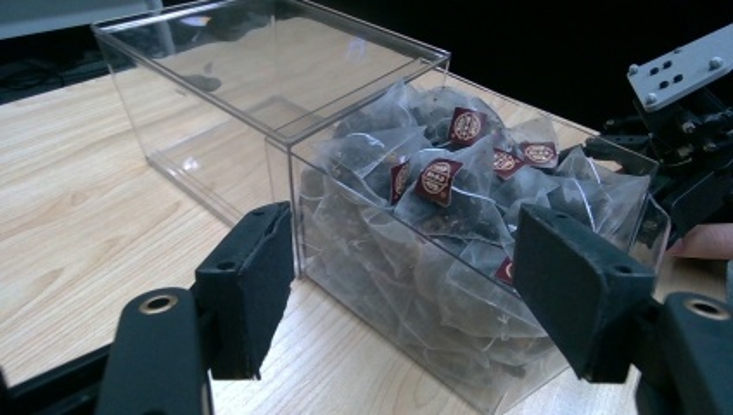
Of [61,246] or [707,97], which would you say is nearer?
[707,97]

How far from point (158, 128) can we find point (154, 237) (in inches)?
3.03

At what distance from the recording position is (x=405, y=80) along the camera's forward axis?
0.231 meters

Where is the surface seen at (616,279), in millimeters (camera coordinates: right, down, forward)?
(45, 13, 67)

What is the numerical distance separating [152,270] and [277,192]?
11.2 cm

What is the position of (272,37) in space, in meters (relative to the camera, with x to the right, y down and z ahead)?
(-0.090, -0.163, 0.357)

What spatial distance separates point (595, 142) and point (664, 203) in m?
0.100

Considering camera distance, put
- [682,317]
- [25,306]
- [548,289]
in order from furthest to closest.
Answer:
[25,306], [548,289], [682,317]

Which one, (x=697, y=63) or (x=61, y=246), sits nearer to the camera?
(x=697, y=63)

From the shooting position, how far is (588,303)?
7.2 centimetres

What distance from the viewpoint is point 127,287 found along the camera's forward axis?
23.4 cm

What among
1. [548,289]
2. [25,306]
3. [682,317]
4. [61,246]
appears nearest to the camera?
[682,317]

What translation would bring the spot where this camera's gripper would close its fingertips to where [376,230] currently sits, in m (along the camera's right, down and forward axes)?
(-0.005, 0.003, 0.061)

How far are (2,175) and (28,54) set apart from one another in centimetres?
183.8

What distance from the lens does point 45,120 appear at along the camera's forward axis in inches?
13.68

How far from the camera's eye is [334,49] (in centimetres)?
32.4

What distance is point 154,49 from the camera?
10.85 inches

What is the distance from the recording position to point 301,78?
14.48 inches

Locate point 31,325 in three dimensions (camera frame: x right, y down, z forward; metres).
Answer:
(-0.190, 0.067, 0.212)

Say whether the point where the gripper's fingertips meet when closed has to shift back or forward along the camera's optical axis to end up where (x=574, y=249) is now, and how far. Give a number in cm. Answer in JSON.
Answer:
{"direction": "back", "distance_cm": 3.7}

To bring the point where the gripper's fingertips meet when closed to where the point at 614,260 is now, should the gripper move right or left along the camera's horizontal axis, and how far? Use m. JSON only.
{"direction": "right", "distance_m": 0.038}

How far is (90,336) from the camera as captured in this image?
21.1 cm

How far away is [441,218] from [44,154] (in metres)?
0.341

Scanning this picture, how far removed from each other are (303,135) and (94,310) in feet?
0.552

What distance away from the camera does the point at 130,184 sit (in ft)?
0.982

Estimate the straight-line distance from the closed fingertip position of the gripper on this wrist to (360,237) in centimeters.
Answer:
7.7
